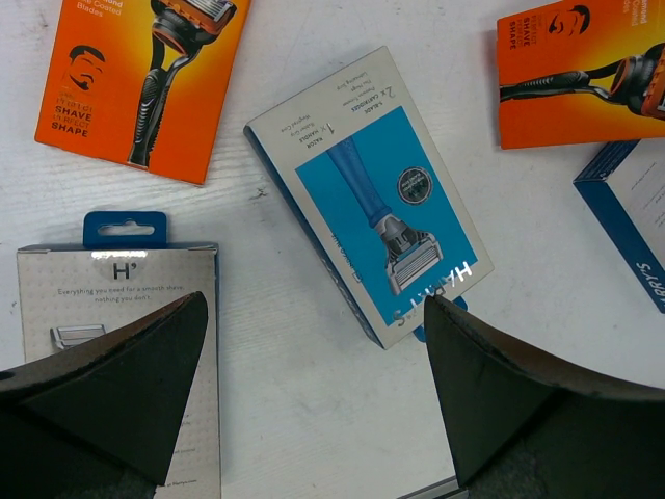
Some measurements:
1. How far does the surface at <18, 411> sit from the surface at <423, 473>, in centimeters? Answer in JSON.
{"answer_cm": 38.2}
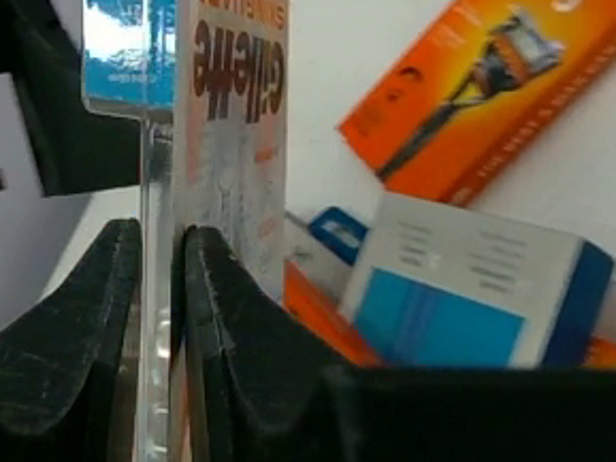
2. How far does the surface at <459, 141> sit from the surface at <570, 79>, in centimeters? Answer in JSON.
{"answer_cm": 6.6}
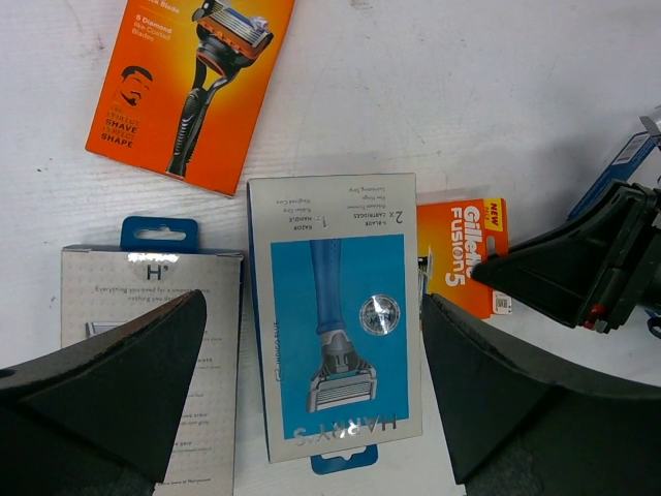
3. How far does the surface at <186, 353> sit from the surface at <70, 331>, in centimeters? Answer in JSON.
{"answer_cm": 17.7}
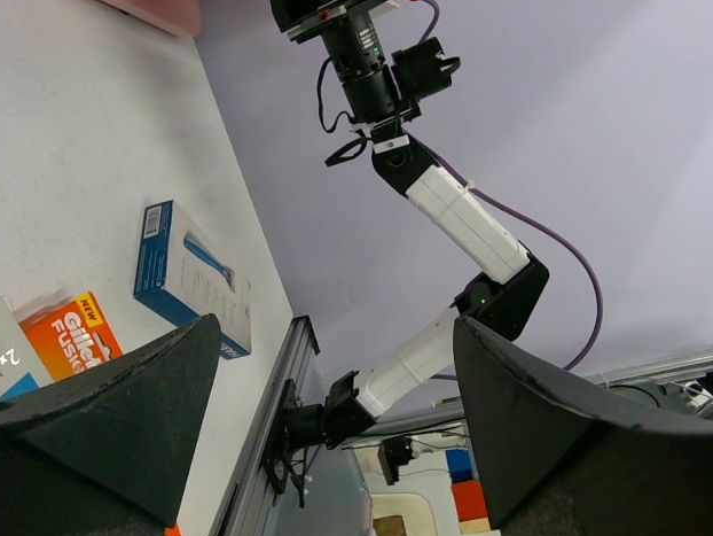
4. How far does the surface at <368, 171> sit from the surface at <542, 24>, in centimeters? Answer in JSON.
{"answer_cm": 38.4}
